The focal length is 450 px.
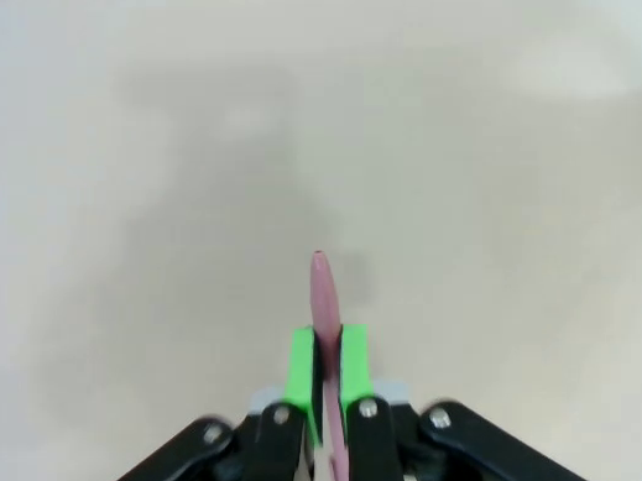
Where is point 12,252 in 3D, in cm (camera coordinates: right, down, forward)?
(-16.5, 0.7, 20.1)

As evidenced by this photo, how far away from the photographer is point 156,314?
0.724ft

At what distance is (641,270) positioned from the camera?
276mm

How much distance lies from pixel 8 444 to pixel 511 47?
0.39m

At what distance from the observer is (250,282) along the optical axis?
0.23 metres

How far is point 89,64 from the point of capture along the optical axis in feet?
0.63

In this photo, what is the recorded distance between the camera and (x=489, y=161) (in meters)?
0.24

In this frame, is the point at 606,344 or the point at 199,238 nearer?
the point at 199,238

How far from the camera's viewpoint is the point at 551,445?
0.952 ft

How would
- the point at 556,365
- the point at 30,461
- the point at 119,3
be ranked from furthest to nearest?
the point at 556,365 > the point at 30,461 > the point at 119,3

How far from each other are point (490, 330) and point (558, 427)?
0.393 feet

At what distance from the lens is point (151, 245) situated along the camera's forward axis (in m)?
0.21

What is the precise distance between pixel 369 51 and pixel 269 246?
0.369 feet

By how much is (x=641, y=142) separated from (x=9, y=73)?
399 mm

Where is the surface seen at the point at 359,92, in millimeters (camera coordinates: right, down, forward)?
(19, -75, 218)

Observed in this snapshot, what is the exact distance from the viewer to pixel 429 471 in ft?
0.32

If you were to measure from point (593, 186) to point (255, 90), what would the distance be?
218 mm

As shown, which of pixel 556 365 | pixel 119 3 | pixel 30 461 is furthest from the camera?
pixel 556 365

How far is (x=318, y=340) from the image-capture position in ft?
0.49

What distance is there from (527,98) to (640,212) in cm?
13.1

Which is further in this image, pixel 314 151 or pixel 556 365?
pixel 556 365

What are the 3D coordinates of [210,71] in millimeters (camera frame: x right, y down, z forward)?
(-54, -82, 204)

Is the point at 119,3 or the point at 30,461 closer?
the point at 119,3
